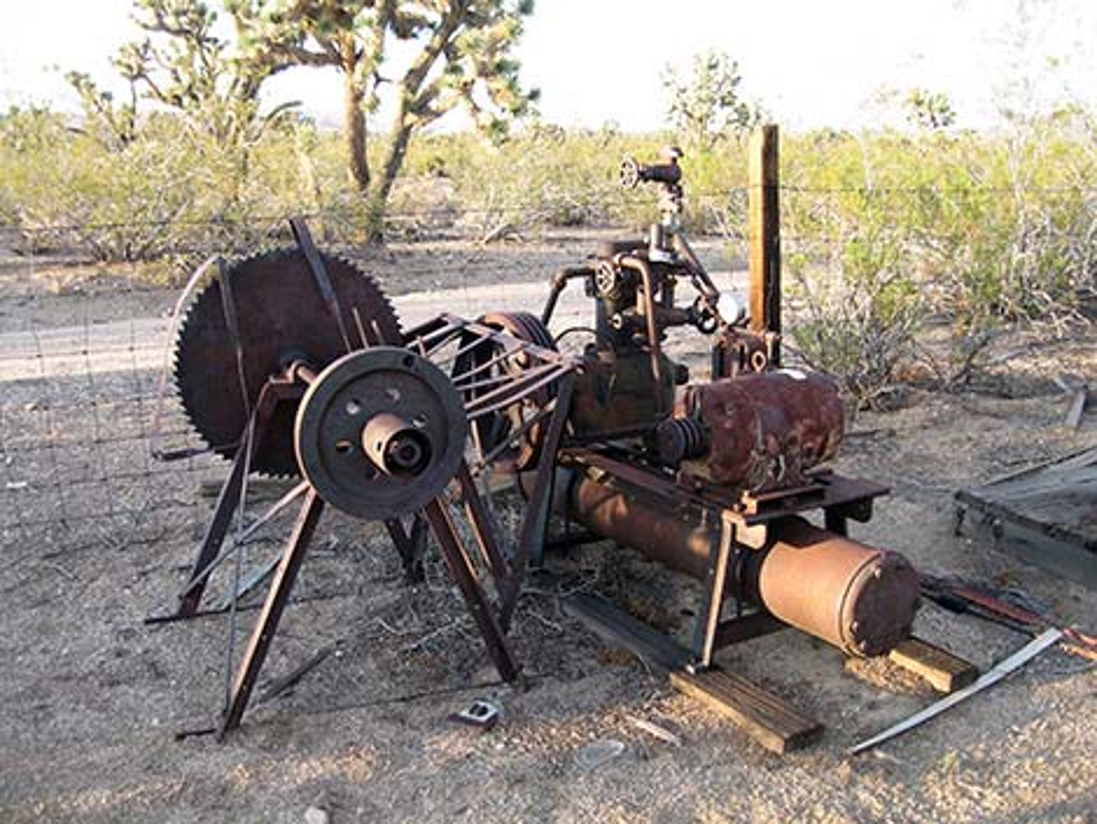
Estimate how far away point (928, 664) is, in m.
4.15
